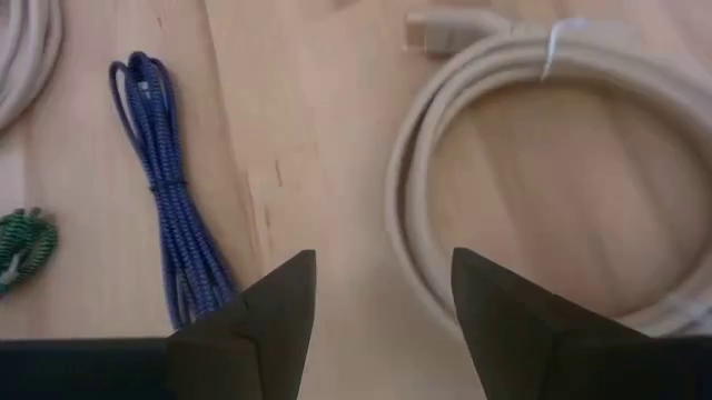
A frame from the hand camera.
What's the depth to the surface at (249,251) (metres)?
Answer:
0.170 metres
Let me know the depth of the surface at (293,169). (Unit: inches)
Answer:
6.8 inches
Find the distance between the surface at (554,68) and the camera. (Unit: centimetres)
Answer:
14.6 centimetres
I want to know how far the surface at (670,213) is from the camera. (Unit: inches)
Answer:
5.1 inches
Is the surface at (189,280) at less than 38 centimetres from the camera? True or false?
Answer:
true
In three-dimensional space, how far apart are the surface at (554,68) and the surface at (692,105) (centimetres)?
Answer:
5.0 centimetres
